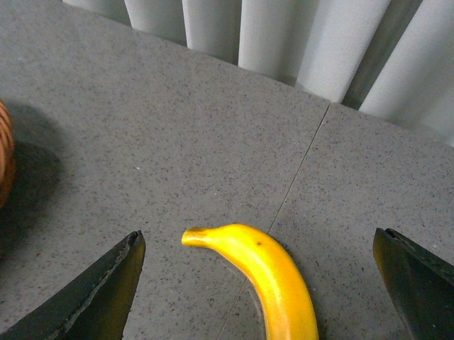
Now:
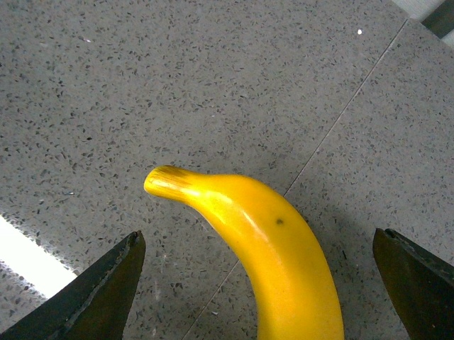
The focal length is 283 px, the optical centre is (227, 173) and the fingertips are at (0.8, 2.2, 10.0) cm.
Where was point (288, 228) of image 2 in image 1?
[264, 246]
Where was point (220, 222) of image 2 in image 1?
[227, 252]
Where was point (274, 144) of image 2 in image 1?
[256, 202]
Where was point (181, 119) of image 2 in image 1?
[196, 200]
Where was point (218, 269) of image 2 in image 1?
[235, 286]
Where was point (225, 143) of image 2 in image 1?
[225, 208]
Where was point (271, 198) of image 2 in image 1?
[253, 232]
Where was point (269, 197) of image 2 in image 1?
[253, 231]
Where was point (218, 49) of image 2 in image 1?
[212, 154]
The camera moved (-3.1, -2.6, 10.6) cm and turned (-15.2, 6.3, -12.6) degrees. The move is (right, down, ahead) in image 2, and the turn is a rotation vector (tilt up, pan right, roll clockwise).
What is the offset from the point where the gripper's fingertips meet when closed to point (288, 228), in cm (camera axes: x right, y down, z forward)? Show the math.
Match in image 1: (264, 246)
Lens distortion: small
Without the rotation = (264, 246) rotated by (15.2, -6.3, 12.6) degrees = (224, 172)
Shift in x = 224 - 288 = -64 px
Pixels from centre = 224 - 227 = -3 px
Depth = (focal length * move right - pixels from centre * move ahead) / shift = (283 * (-3.1) - (-3) * 10.6) / (-64) = (-877.3 - (-31.8)) / (-64) = -845.5 / (-64) = 13.2 cm
Right of the camera = (x - centre x) * depth / focal length = (288 - 227) * 13.2 / 283 = 2.8 cm
Down from the camera = (y - centre y) * depth / focal length = (228 - 173) * 13.2 / 283 = 2.6 cm
Offset = (right, down, depth) - fingertips = (2.8, 2.6, 13.2) - (0.8, 2.2, 10.0) = (2.0, 0.4, 3.2) cm
Would the fingertips close on that exact spot? no
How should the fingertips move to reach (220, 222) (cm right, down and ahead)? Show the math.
Match in image 1: (227, 252)
Lens distortion: small
Without the rotation = (227, 252) rotated by (15.2, -6.3, 12.6) degrees = (188, 171)
Shift in y = 171 - 222 = -51 px
Pixels from centre = 171 - 173 = -2 px
Depth = (focal length * move down - pixels from centre * move ahead) / shift = (283 * (-2.6) - (-2) * 10.6) / (-51) = (-735.8 - (-21.2)) / (-51) = -714.6 / (-51) = 14.0 cm
Right of the camera = (x - centre x) * depth / focal length = (220 - 227) * 14.0 / 283 = -0.3 cm
Down from the camera = (y - centre y) * depth / focal length = (222 - 173) * 14.0 / 283 = 2.4 cm
Offset = (right, down, depth) - fingertips = (-0.3, 2.4, 14.0) - (0.8, 2.2, 10.0) = (-1.1, 0.2, 4.0) cm
Would the fingertips close on that exact spot? no
